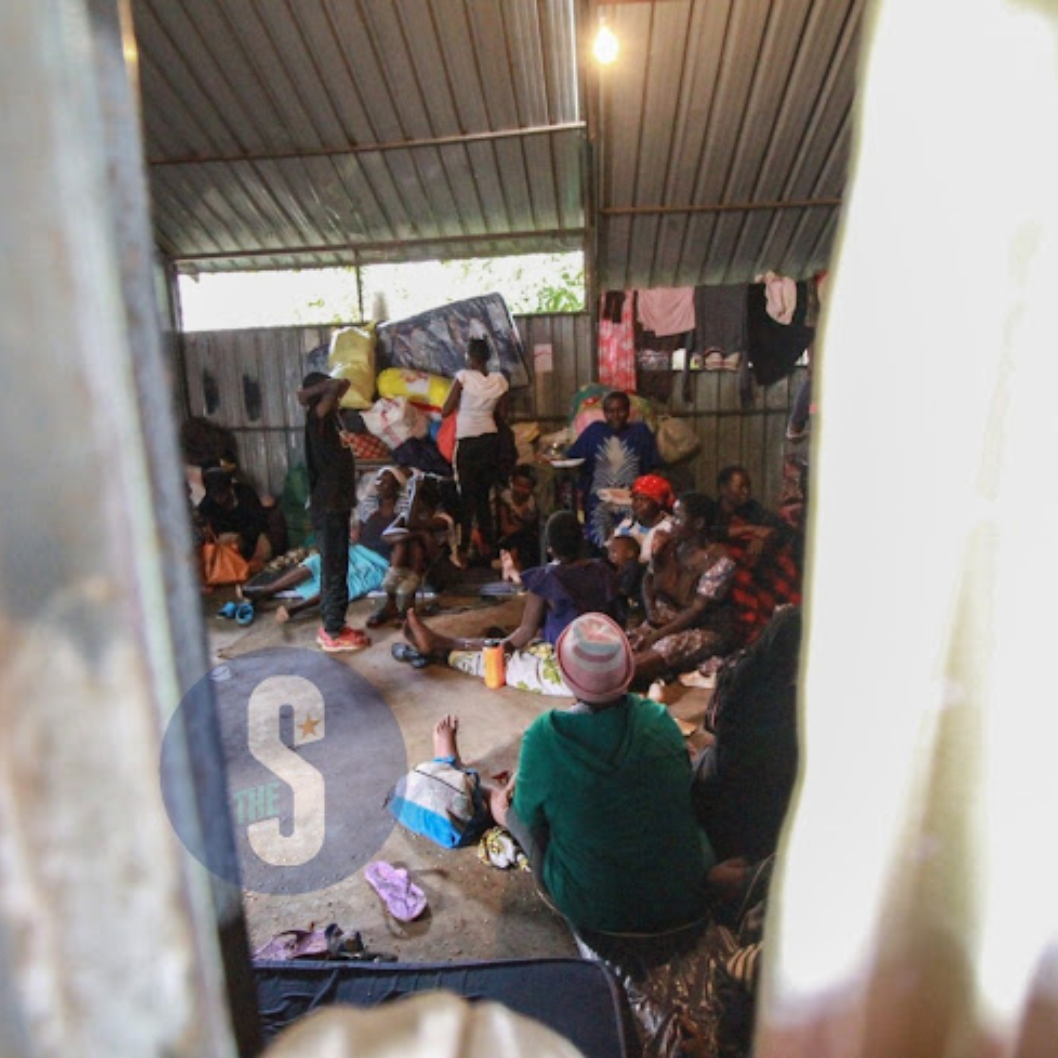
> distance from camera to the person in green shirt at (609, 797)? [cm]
approx. 196.3 cm
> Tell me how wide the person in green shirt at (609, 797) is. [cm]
approx. 47.8 cm
